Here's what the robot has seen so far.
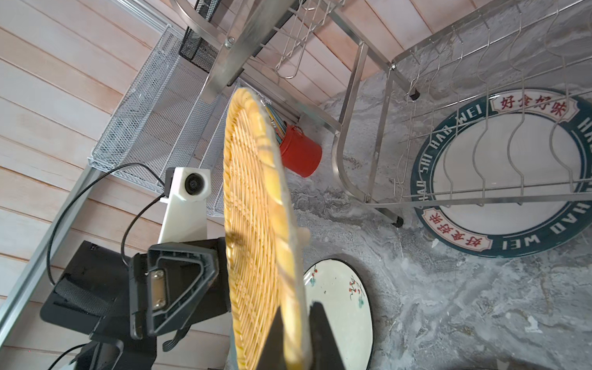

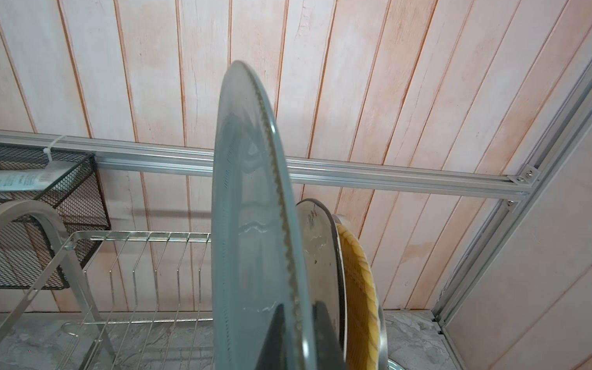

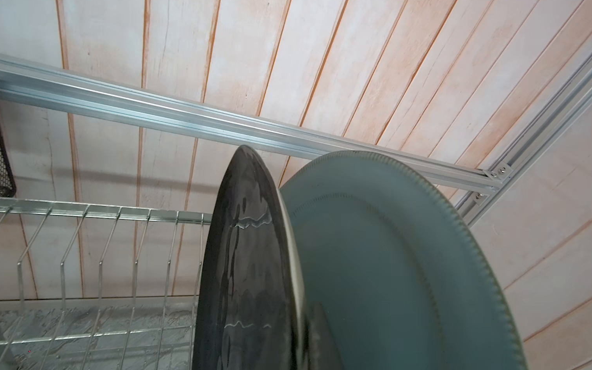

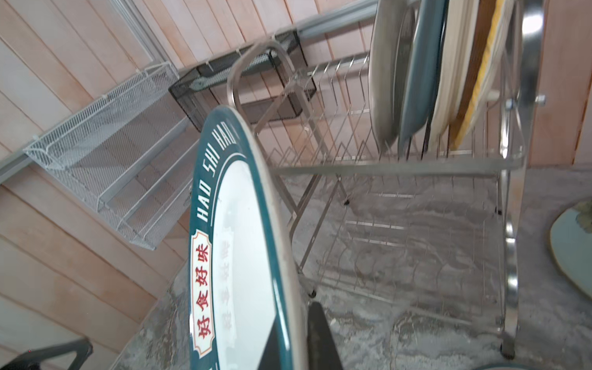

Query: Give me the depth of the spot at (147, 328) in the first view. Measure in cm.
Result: The camera is 21.0 cm from the spot at (147, 328) in the first view.
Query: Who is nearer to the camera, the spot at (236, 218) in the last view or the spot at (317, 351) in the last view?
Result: The spot at (317, 351) in the last view.
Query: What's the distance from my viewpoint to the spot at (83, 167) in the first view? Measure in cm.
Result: It's 58.9 cm away.
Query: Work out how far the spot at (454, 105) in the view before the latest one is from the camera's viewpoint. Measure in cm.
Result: Roughly 42.1 cm.
